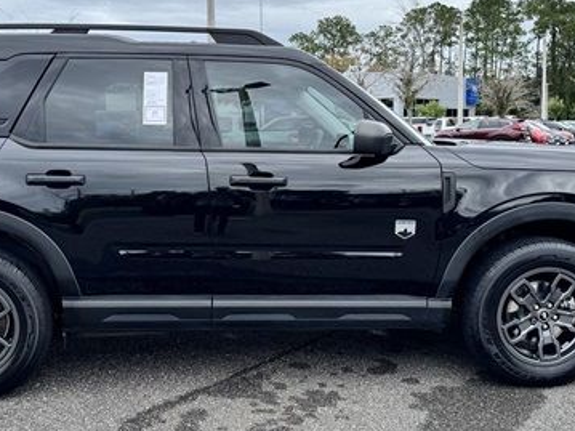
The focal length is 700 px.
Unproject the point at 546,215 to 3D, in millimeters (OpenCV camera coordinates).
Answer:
(1353, -2, 3770)

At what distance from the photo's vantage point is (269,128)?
3.71 meters

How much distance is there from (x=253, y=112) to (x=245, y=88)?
0.47 ft

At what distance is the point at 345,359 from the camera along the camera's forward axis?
14.1ft

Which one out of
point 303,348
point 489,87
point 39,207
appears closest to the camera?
point 39,207

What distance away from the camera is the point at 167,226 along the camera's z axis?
3.55 m

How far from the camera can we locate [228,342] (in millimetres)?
4522

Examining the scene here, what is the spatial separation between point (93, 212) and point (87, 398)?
38.5 inches

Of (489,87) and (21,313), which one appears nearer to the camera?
(21,313)

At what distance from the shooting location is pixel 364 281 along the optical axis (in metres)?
3.74

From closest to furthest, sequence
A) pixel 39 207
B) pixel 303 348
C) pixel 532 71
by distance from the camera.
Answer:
pixel 39 207, pixel 303 348, pixel 532 71

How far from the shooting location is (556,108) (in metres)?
73.7

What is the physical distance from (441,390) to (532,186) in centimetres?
119

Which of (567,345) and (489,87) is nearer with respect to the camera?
(567,345)

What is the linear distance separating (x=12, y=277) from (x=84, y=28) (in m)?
1.43

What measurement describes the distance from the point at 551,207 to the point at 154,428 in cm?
232

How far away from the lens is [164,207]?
3519mm

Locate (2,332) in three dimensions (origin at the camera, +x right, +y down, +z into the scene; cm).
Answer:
(-151, 62, 359)

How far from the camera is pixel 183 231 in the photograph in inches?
140

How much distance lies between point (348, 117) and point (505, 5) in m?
80.8

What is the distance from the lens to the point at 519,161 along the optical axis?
3.84 m

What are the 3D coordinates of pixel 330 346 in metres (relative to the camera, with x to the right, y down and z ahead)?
(0.27, 0.84, 4.50)
